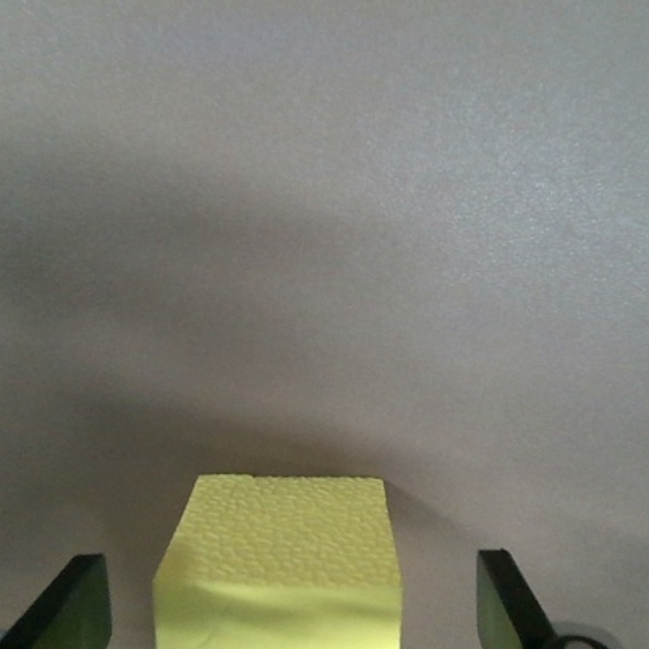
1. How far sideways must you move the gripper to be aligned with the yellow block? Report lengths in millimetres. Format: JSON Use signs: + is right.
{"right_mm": -3}
